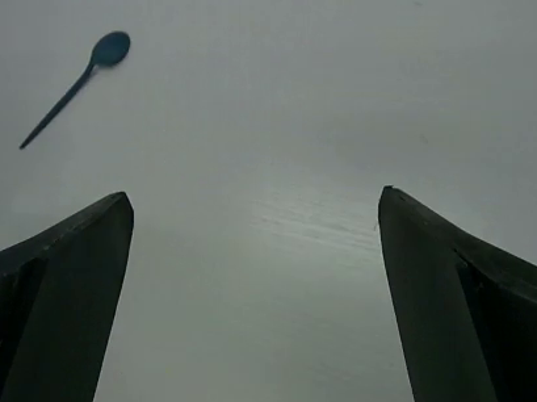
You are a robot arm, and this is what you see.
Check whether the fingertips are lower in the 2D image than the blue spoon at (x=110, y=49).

Yes.

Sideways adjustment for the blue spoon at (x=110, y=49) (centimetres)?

Best guess: 16.1 centimetres left.

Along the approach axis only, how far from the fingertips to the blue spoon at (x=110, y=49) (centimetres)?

33.2 centimetres more.

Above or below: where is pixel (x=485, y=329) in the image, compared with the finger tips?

Pixel (x=485, y=329) appears below the finger tips in the image.

